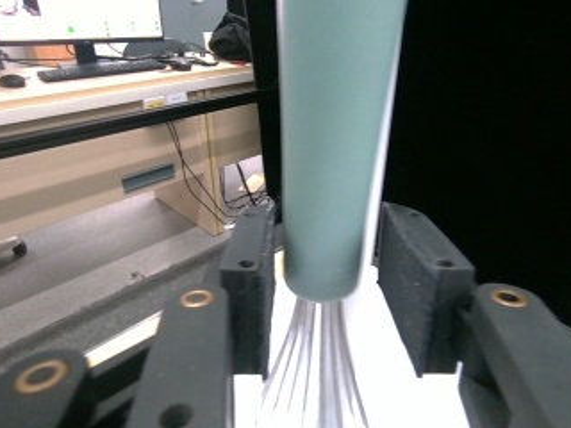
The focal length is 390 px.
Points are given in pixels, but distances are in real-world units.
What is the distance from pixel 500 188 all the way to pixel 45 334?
1409mm

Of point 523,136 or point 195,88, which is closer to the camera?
point 523,136

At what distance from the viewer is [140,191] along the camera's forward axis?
1.450 metres

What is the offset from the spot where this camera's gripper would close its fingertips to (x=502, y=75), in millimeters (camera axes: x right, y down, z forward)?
(400, -269, 611)

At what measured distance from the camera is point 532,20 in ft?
2.180

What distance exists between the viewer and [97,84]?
49.94 inches

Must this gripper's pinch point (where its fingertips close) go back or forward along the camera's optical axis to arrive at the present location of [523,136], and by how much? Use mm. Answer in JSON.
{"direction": "forward", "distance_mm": 621}

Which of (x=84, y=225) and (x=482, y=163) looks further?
(x=84, y=225)

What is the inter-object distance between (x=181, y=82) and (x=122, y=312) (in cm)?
83.5

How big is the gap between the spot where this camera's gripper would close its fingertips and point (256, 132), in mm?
1641

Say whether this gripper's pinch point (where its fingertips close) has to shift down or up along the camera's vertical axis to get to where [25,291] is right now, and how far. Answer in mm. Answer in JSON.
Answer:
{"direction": "down", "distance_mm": 285}

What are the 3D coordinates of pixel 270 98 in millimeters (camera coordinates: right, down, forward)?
(-51, -388, 1305)

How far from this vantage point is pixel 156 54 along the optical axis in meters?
1.610

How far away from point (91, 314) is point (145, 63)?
0.953 metres

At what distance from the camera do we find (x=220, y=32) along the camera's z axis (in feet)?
5.411

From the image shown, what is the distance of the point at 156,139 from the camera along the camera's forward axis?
4.643 ft

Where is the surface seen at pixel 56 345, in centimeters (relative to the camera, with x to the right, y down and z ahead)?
(-74.0, 42.4, 124.5)

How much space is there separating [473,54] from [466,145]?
17.8cm

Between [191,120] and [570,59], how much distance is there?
1184mm

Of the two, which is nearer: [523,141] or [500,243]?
[523,141]

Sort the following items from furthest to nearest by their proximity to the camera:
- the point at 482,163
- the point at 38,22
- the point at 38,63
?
the point at 38,63 → the point at 38,22 → the point at 482,163

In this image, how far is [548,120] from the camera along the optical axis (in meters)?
0.700

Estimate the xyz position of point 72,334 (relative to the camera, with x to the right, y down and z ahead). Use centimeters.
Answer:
(-70.8, 40.1, 128.3)

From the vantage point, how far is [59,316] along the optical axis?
4.436 feet

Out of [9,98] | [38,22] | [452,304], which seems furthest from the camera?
[38,22]

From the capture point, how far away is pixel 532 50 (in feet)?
2.231

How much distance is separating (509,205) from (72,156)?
1.245 metres
